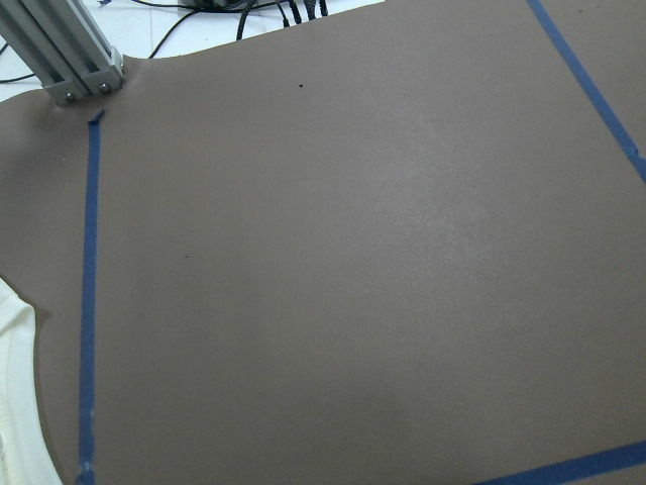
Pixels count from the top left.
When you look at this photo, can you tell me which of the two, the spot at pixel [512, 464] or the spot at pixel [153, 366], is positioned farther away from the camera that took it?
spot at pixel [153, 366]
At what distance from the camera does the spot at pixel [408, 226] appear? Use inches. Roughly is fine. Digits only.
13
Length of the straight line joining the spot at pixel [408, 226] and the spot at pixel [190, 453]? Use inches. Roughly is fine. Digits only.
8
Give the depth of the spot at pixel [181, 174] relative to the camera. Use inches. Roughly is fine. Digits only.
15
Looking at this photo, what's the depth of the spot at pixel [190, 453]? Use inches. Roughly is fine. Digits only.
11
